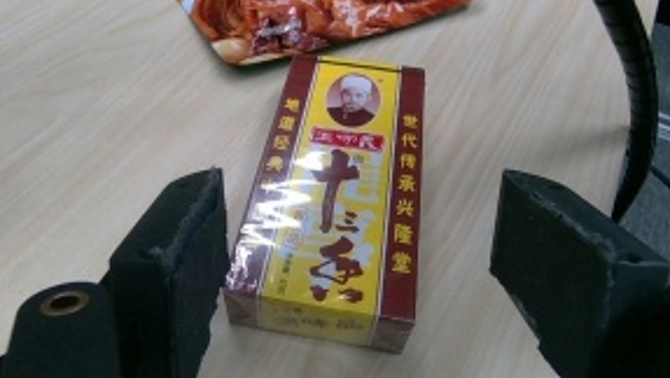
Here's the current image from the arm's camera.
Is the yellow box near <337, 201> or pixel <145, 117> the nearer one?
It looks like the yellow box near <337, 201> is nearer.
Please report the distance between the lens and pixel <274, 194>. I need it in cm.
Roughly 17 cm.
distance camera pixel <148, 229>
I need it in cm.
Approximately 8 cm.
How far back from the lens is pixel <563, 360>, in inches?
3 in.
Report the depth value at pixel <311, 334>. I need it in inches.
Somewhere near 6 in.
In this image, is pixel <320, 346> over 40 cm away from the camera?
No.
